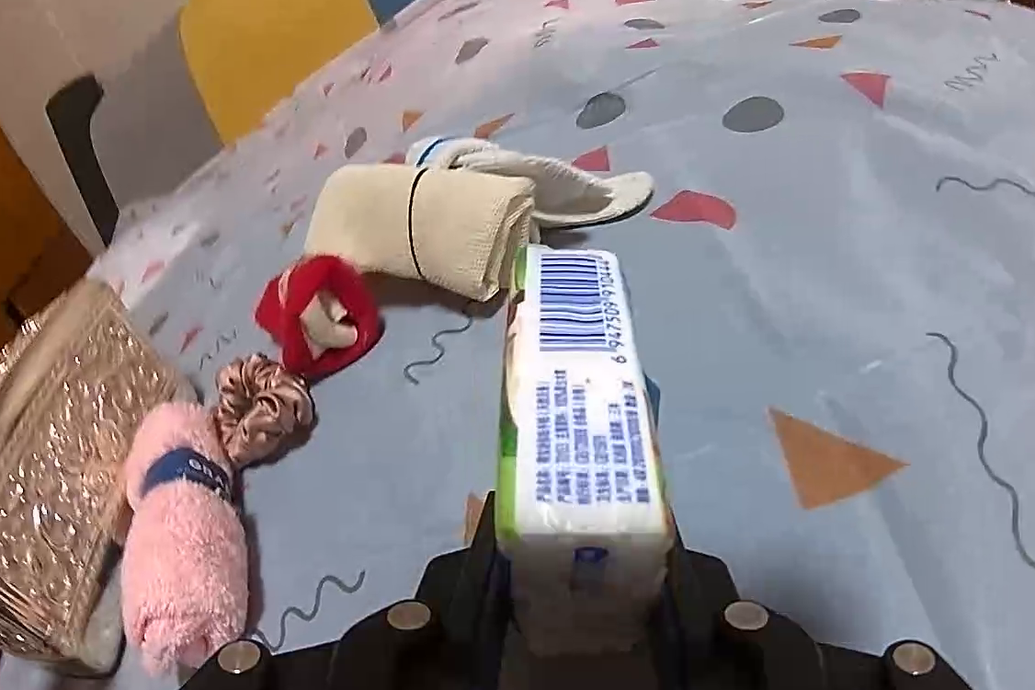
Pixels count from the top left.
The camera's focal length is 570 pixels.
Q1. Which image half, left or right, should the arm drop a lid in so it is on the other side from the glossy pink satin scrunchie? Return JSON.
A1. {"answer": "right"}

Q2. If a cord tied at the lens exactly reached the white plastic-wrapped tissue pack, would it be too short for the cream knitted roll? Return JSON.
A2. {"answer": "yes"}

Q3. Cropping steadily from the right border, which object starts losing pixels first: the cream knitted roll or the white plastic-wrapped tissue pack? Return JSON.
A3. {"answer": "the white plastic-wrapped tissue pack"}

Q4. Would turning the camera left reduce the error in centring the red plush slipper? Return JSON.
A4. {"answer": "yes"}

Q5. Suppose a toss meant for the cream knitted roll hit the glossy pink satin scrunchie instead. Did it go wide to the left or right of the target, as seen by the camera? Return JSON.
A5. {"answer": "left"}

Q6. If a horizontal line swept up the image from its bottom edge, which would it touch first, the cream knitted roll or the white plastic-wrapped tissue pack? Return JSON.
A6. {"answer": "the white plastic-wrapped tissue pack"}

